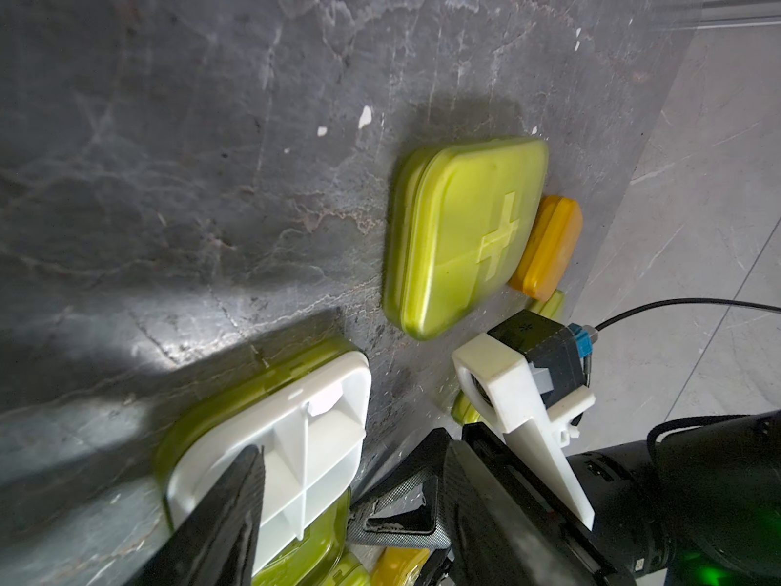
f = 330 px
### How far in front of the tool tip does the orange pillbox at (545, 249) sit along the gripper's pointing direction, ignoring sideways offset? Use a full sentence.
In the pointing direction, the distance still to close between the jaws and the orange pillbox at (545, 249) is 15.2 cm.

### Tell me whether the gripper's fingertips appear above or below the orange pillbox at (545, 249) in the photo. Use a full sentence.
The gripper's fingertips appear below the orange pillbox at (545, 249) in the photo.

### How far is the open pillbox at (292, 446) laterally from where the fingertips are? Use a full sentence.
The left/right displacement of the open pillbox at (292, 446) relative to the tool tip is 1.8 cm to the left.

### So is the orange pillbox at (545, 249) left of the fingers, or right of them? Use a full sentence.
Relative to the end effector, the orange pillbox at (545, 249) falls on the right.

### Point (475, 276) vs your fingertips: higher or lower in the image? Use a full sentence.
In the image, point (475, 276) appears higher than the fingertips.

